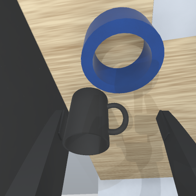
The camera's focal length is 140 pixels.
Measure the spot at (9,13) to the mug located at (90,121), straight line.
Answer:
46.0cm
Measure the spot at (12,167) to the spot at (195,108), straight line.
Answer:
49.3cm
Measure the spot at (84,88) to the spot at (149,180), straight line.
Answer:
60.4cm
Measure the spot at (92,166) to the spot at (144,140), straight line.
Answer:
234.6cm
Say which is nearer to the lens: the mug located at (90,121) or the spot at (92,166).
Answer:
The mug located at (90,121)
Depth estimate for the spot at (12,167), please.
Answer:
39.9cm
